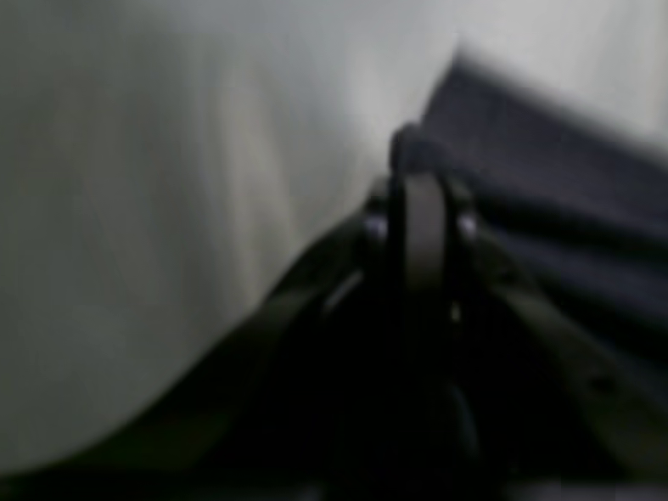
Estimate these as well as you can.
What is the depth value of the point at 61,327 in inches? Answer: 7.2 inches.
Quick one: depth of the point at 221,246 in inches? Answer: 7.4 inches.
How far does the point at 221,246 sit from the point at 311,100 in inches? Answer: 2.8 inches.
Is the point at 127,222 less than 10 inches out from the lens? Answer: Yes.
